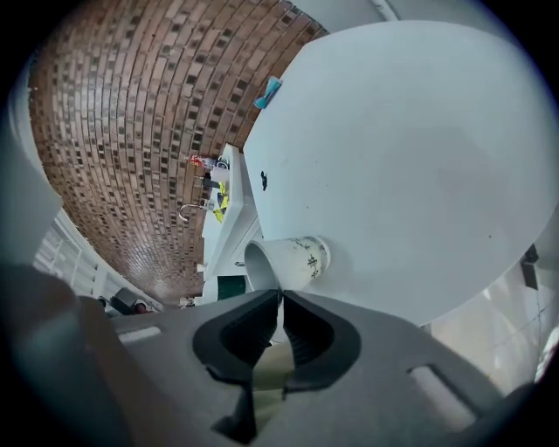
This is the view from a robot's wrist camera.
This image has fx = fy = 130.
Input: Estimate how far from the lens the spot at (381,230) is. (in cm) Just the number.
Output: 12.1
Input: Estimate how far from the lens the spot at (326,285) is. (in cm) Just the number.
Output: 16.7
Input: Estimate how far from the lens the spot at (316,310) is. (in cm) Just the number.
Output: 7.1
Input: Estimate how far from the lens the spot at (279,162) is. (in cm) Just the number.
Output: 31.0
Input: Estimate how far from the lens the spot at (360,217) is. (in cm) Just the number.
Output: 14.3
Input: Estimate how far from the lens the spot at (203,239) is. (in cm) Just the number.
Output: 138.7
